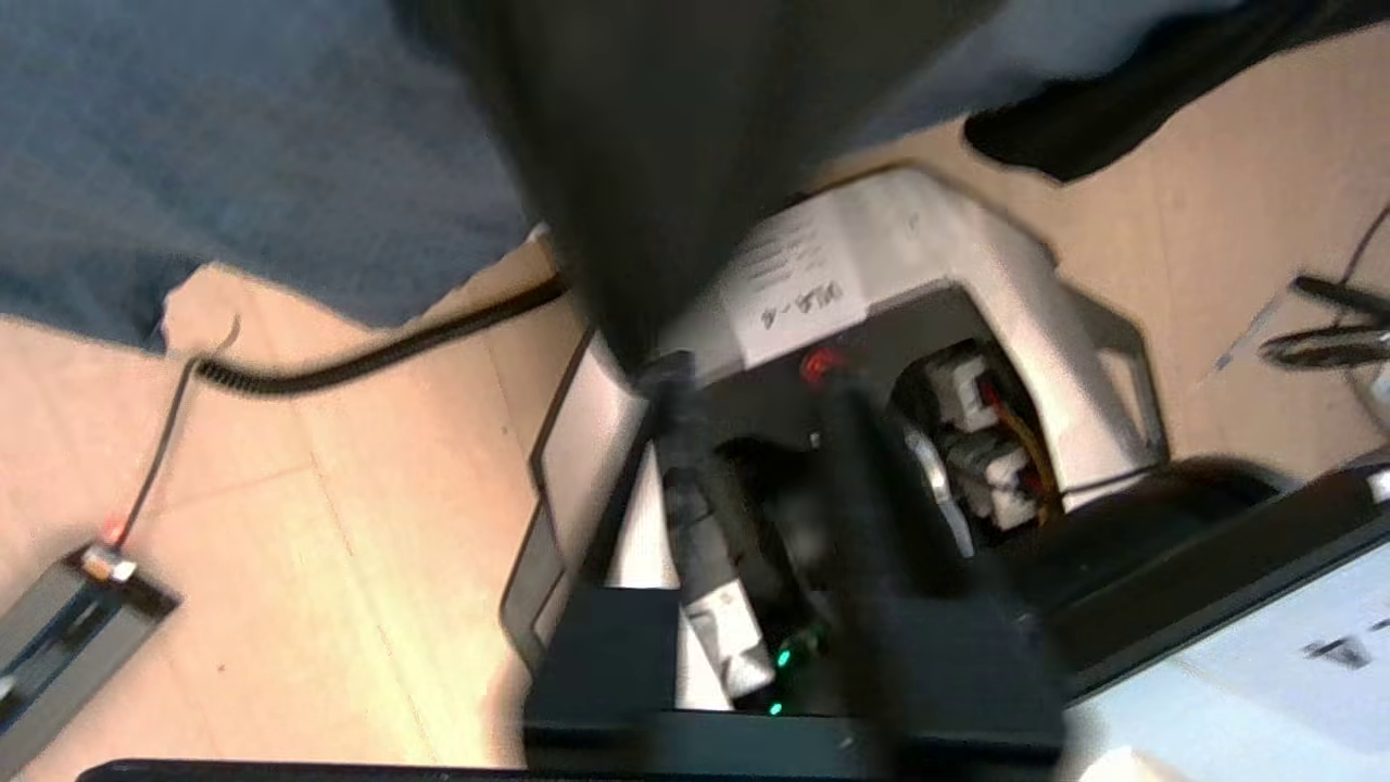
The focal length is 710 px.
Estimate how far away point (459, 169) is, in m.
0.265
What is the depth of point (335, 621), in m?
0.752
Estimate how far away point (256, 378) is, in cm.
69.9
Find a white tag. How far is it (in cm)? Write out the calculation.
Position in the image: (788, 284)
Endpoints: (723, 307), (849, 256)
Size in pixels = sqrt((849 - 723)^2 + (307 - 256)^2) = 136 px
Physical size: about 10.3 cm
Depth = focal length * physical size / size in pixels = 710 * 10.3 / 136 = 53.8 cm
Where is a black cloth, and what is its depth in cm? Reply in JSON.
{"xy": [1073, 128], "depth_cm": 39.9}
